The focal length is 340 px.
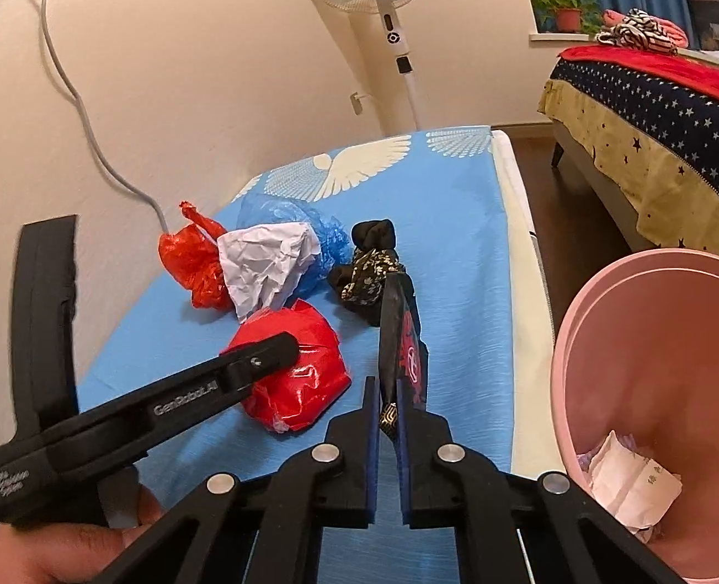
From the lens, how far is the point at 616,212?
503mm

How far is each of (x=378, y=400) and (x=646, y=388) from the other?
33.2cm

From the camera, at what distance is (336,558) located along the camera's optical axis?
11.9cm

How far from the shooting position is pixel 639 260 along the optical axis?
0.635 feet

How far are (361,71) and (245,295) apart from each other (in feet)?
4.51

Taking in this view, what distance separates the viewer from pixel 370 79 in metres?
1.32

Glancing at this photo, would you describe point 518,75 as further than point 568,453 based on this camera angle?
Yes

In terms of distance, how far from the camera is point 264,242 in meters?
0.25

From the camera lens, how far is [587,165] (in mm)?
628

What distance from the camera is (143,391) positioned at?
9.2 cm

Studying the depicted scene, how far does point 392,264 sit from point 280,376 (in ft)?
0.37

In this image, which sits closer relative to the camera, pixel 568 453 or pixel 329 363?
pixel 568 453

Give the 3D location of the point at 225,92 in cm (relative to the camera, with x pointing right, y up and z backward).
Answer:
(-27.8, 40.4, -56.2)

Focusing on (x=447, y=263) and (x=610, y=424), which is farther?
(x=610, y=424)

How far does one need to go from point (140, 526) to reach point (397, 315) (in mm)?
148

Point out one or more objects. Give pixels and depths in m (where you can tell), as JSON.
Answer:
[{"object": "pink plastic bin", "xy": [718, 363]}, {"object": "blue-covered counter", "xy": [470, 252], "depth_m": 0.253}]

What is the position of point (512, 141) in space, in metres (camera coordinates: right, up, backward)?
(0.678, 0.693, -1.315)

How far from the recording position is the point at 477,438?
0.443 feet
